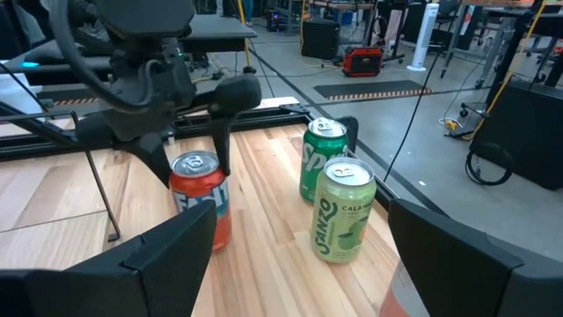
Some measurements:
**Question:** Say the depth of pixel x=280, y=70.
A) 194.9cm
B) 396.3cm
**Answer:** B

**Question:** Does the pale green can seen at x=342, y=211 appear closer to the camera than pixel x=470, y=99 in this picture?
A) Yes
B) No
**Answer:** A

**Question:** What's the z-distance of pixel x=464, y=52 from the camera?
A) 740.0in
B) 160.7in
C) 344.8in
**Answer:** B

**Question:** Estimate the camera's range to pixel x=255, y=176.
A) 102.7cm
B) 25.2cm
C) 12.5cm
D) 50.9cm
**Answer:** D

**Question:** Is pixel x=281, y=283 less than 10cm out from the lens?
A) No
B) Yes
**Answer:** A

